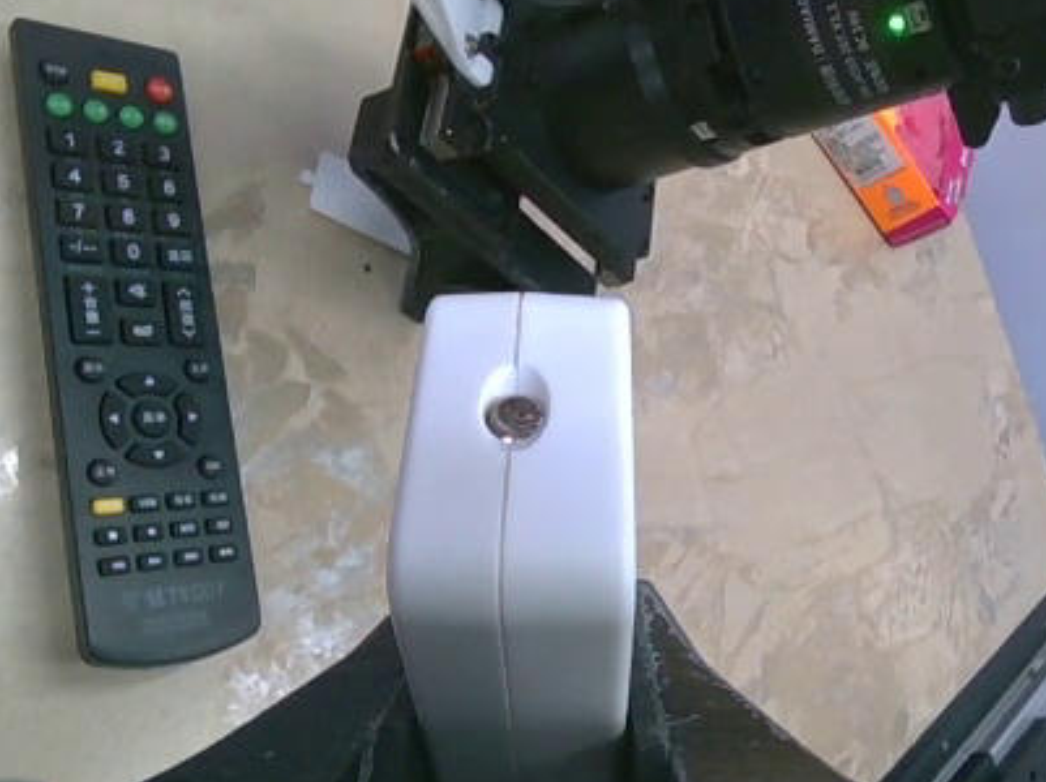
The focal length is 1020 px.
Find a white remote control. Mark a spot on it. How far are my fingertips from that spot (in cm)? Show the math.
Where the fingertips would meet: pixel (542, 593), depth ≈ 14.8 cm
White remote control: pixel (512, 470), depth ≈ 8.3 cm
Forward = object depth − fingertip depth = 8.3 − 14.8 = -6.5 cm
Right of the fingertips ≈ 0.1 cm
Down from the fingertips ≈ -2.1 cm
Straight-line distance = √(forward² + right² + down²) = √((-6.5)² + 0.1² + (-2.1)²) = 6.8 cm
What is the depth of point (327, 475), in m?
0.334
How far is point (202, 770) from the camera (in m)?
0.077
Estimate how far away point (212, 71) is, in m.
0.336
